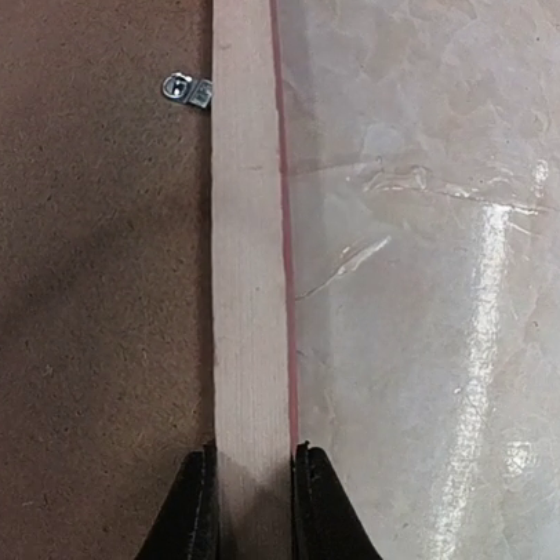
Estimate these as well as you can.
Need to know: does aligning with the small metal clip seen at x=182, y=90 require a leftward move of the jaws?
Yep.

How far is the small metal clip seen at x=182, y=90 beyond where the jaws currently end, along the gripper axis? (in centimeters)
Roughly 11.1 centimeters.

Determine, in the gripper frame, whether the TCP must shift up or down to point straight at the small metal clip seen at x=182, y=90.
Up.

